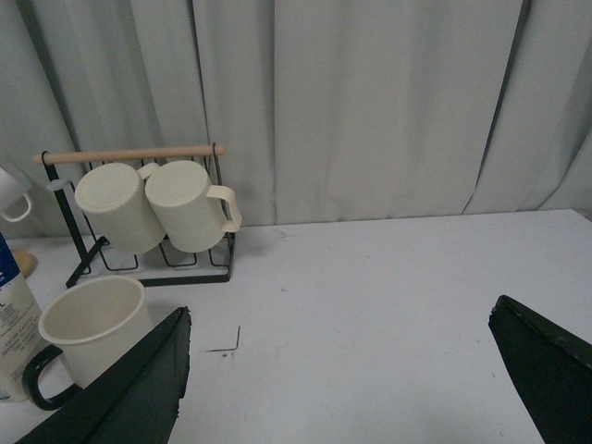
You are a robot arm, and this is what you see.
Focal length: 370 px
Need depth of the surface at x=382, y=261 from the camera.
54.8cm
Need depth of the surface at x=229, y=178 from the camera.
57.0cm
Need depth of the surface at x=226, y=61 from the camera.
46.4cm
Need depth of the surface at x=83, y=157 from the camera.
46.4cm
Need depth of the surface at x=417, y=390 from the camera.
36.1cm
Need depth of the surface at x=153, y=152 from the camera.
47.4cm
